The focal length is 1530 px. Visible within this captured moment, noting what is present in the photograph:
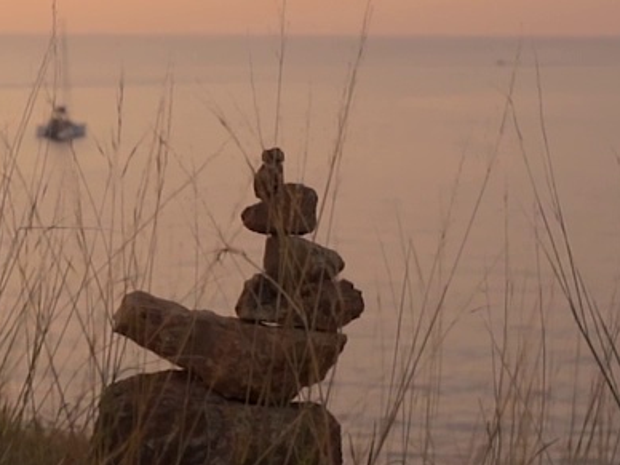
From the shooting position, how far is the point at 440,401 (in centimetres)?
951

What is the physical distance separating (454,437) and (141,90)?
48.6m

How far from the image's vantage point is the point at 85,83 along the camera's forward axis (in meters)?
65.7

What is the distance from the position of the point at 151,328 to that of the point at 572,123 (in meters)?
38.5

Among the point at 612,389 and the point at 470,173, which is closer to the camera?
the point at 612,389

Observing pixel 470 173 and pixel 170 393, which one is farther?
pixel 470 173

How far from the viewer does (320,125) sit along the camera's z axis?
2411cm

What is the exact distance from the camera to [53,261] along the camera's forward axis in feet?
15.3

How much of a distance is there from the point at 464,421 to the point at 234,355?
18.7ft

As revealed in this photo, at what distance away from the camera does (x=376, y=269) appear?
1336cm

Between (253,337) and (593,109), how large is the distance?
47802 mm

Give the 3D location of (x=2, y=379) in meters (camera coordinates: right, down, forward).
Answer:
(-0.88, 0.42, 4.37)

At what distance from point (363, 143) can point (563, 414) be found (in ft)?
69.6

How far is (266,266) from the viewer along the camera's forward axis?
3.90m

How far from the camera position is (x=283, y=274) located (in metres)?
3.82

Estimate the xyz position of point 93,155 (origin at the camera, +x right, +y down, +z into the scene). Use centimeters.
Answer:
(-316, -112, 2220)

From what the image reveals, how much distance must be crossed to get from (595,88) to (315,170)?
172 ft

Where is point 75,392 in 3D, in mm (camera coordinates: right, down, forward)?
(-1311, 891, 8573)

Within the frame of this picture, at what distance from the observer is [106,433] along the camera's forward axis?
3.91 metres

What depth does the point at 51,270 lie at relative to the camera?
493 cm
